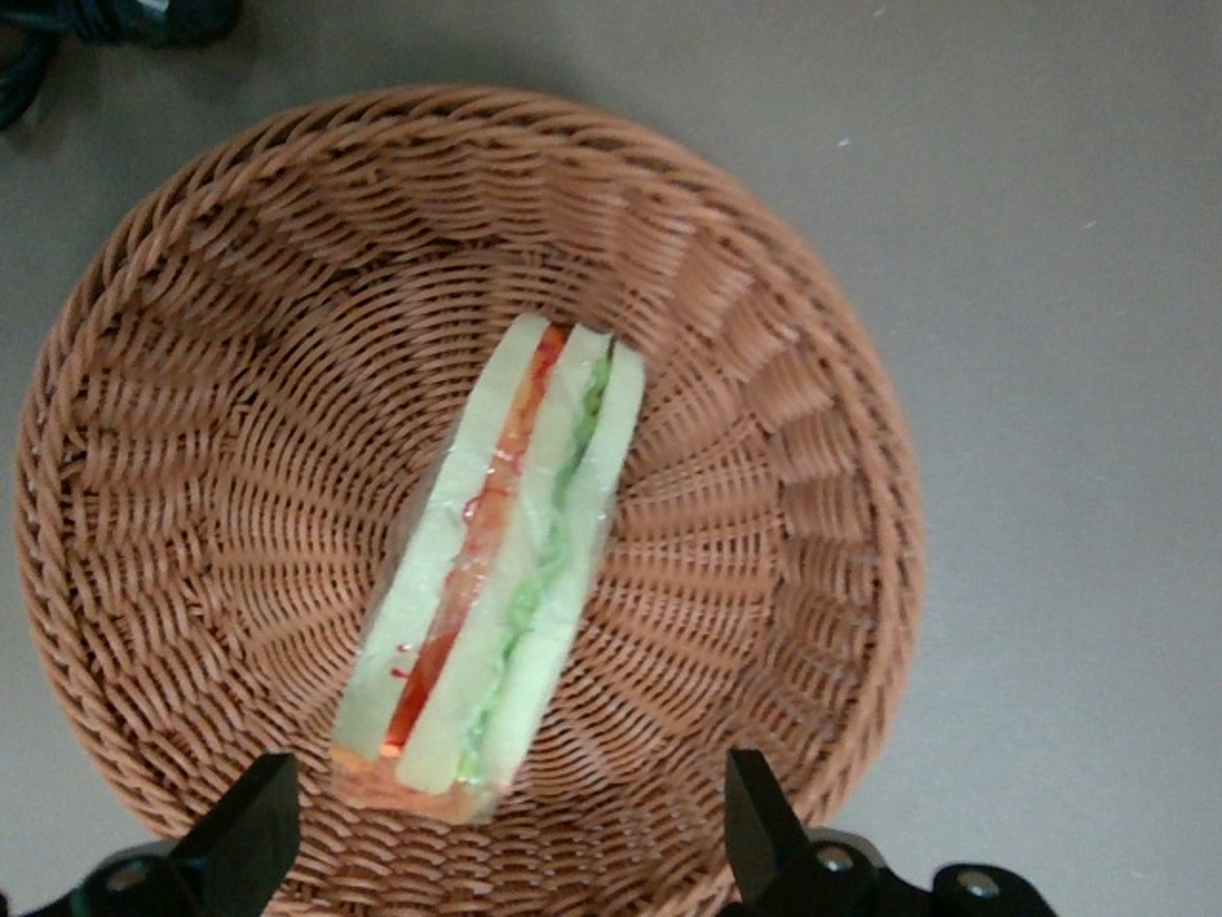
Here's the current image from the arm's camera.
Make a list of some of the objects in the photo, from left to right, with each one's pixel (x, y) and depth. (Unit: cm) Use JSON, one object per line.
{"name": "brown wicker basket", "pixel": [228, 417], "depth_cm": 27.0}
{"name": "wrapped sandwich", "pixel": [474, 623], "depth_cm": 18.9}

